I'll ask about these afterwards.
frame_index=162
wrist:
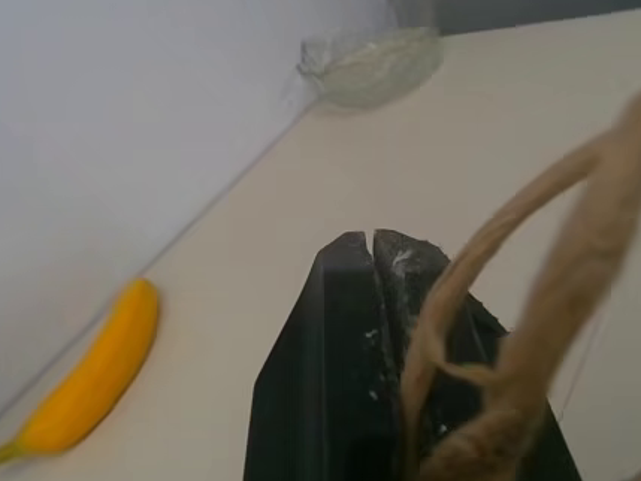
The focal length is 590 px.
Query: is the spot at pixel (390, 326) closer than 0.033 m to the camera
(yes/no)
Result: no
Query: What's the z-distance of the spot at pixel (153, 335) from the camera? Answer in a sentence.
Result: The spot at pixel (153, 335) is at a depth of 0.524 m.
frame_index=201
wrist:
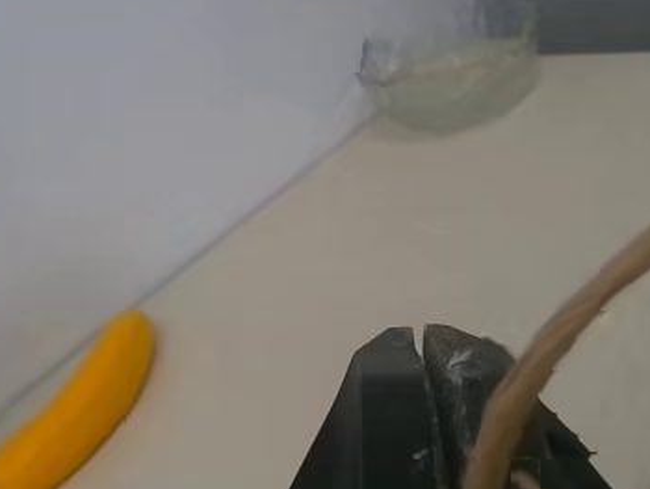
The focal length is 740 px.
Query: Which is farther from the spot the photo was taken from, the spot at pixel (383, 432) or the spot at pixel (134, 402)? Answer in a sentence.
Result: Comparing the spot at pixel (383, 432) with the spot at pixel (134, 402), the object at greater depth is the spot at pixel (134, 402).
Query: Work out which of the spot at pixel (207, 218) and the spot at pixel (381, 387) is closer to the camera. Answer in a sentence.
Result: Of the spot at pixel (207, 218) and the spot at pixel (381, 387), the camera is closer to the spot at pixel (381, 387).
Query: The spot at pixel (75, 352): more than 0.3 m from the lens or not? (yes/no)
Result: yes
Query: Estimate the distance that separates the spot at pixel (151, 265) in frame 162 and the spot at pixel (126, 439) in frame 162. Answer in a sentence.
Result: distance from the spot at pixel (151, 265) in frame 162 to the spot at pixel (126, 439) in frame 162 is roughly 0.239 m
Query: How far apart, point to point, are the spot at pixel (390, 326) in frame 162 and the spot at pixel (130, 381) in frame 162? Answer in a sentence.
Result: The real-world distance between the spot at pixel (390, 326) in frame 162 and the spot at pixel (130, 381) in frame 162 is approximately 0.459 m.
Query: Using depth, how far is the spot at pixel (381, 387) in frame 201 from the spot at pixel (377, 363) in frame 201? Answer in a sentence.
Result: The straight-line distance between the spot at pixel (381, 387) in frame 201 and the spot at pixel (377, 363) in frame 201 is 0.007 m.
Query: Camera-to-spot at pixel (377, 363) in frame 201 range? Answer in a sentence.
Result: The camera sees the spot at pixel (377, 363) in frame 201 at a depth of 0.082 m.
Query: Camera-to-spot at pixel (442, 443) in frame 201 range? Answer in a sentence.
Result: Along the camera's viewing axis, the spot at pixel (442, 443) in frame 201 is 0.068 m out.
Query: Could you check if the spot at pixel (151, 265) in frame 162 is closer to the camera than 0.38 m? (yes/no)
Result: no
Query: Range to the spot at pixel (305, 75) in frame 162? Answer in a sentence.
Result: From where the picture was taken, the spot at pixel (305, 75) in frame 162 is about 0.764 m away.
